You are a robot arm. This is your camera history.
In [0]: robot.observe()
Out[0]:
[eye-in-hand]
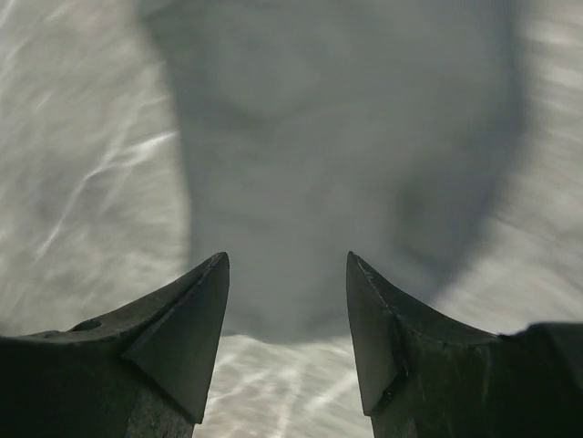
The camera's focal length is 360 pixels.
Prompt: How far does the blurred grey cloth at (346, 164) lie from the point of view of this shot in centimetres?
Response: Approx. 26.2 cm.

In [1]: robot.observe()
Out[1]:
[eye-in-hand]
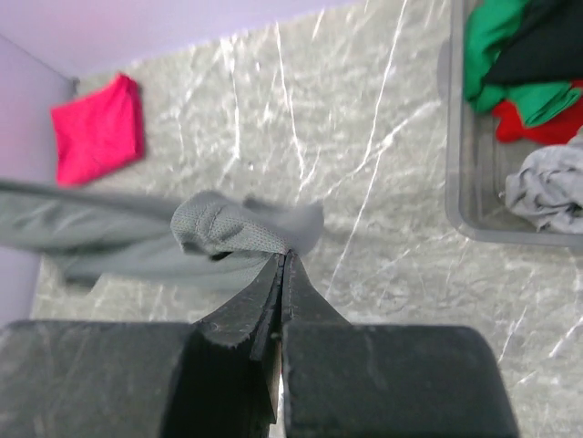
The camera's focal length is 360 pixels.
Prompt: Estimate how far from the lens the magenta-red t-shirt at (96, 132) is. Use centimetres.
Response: Approx. 74.2 cm.

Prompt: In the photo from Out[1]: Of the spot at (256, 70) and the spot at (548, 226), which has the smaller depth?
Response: The spot at (548, 226).

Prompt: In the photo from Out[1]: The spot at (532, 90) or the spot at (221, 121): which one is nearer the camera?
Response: The spot at (532, 90).

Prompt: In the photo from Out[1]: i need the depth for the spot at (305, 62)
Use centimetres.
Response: Approx. 62.4 cm.

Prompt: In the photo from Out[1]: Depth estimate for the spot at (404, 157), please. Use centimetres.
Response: Approx. 52.3 cm.

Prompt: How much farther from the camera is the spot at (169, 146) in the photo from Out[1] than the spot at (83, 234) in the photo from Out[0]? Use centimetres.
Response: 37.2 cm.

